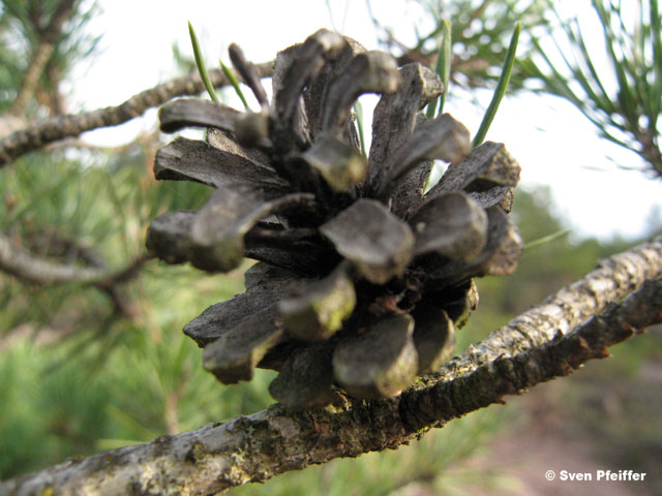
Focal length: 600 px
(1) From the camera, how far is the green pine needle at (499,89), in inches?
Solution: about 3.2 in
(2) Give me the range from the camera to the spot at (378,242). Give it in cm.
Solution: about 5.8 cm
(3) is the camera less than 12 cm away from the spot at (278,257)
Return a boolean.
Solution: true
